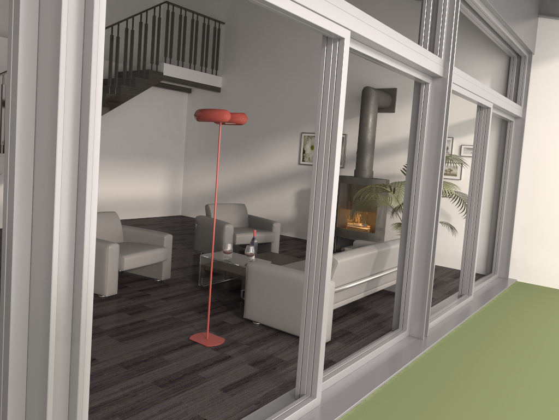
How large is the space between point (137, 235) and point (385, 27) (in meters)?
3.63

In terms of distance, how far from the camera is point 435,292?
5760mm

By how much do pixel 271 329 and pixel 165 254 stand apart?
165 cm

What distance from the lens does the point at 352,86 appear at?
26.7 ft

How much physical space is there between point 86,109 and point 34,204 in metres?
0.33

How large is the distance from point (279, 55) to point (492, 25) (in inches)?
181

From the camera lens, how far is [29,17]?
1.43 m

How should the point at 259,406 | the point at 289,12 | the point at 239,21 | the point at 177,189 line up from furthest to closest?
the point at 177,189 → the point at 239,21 → the point at 259,406 → the point at 289,12

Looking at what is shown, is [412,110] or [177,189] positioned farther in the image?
[177,189]

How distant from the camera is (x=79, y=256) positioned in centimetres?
152

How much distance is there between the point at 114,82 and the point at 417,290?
242 inches

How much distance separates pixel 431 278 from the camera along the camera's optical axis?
4.15 meters

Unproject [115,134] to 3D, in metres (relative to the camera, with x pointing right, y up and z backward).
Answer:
(-3.14, 1.08, -9.27)

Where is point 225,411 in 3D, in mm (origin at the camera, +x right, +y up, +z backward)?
(-310, -1268, -2790)

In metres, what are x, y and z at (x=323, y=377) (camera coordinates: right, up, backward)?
(0.29, -1.21, -3.15)

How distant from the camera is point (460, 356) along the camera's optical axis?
12.6 feet

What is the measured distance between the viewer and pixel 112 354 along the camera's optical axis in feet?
11.3

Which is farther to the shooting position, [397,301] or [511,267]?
[511,267]

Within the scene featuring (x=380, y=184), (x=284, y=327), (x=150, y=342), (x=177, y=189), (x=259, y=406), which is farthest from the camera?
(x=177, y=189)

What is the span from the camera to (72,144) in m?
1.49

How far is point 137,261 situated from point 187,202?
19.3 ft

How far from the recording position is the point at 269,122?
923 cm

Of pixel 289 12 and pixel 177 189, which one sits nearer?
pixel 289 12
